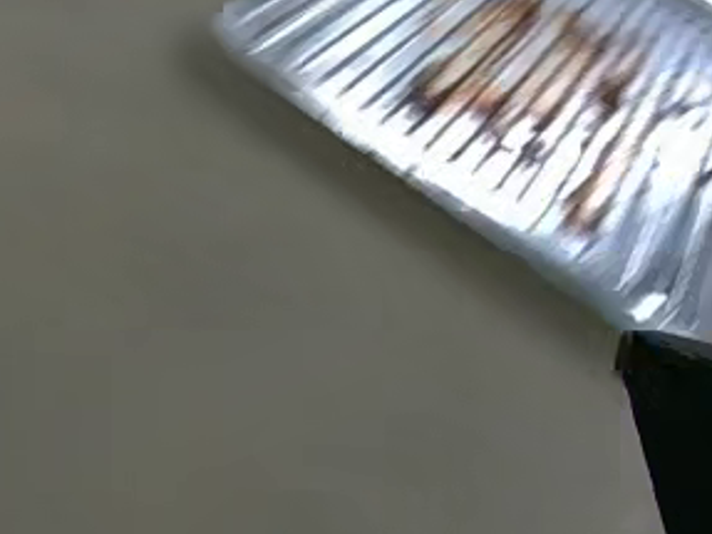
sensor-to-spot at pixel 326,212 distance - 23.2 centimeters.
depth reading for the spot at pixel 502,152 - 28.2 centimeters.
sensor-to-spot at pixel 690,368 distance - 9.1 centimeters.
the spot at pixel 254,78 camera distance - 25.5 centimeters.
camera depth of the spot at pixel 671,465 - 9.4 centimeters.
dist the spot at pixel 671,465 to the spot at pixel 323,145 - 16.5 centimeters.
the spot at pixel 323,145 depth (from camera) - 24.8 centimeters.
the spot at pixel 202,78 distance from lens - 24.5 centimeters.
